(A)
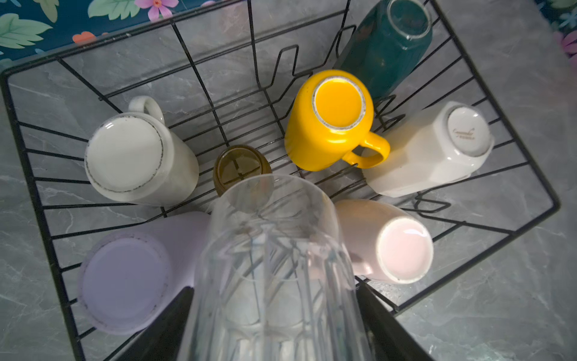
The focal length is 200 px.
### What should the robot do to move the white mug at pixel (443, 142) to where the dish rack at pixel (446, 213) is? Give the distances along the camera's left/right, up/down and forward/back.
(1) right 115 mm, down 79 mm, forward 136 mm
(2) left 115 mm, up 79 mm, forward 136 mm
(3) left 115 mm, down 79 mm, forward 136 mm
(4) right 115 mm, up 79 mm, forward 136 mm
1

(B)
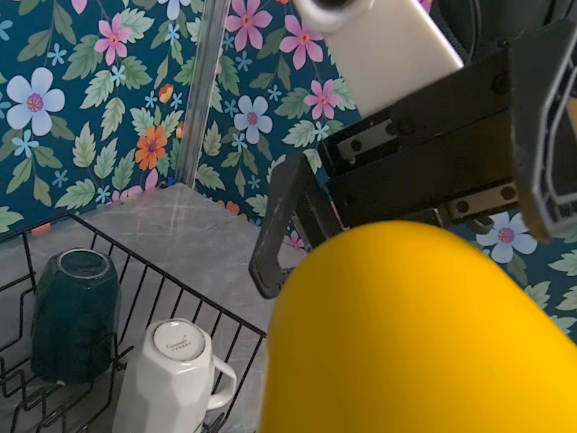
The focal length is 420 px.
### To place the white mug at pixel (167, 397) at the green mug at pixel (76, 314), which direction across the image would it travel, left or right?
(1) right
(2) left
2

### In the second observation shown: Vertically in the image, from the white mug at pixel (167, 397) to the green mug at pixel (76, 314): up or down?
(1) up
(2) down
1

